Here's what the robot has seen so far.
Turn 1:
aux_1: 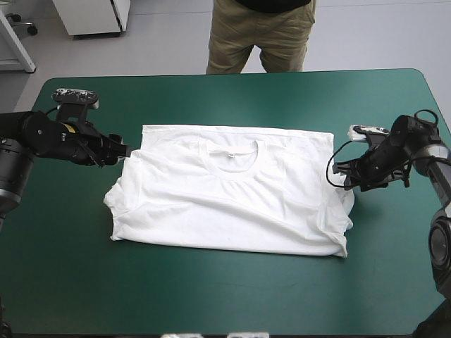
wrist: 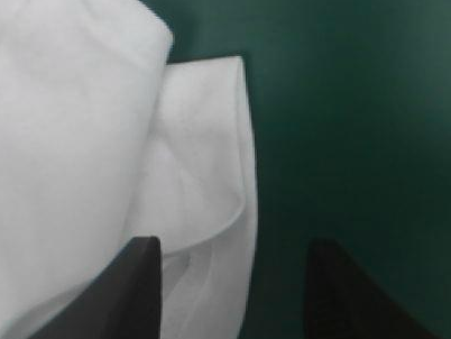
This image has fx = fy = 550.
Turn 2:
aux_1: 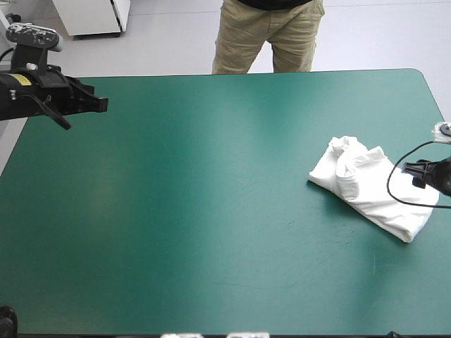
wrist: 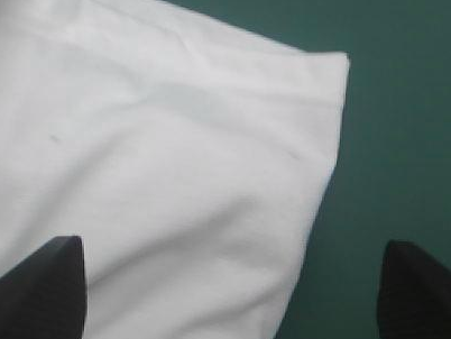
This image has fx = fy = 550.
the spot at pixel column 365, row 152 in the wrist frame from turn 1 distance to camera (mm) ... 141
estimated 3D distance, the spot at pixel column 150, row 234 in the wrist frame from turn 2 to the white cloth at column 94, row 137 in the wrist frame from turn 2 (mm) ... 49
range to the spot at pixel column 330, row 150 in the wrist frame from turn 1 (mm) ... 143
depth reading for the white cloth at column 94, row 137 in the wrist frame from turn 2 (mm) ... 242
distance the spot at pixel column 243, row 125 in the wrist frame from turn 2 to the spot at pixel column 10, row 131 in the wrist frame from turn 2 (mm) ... 101
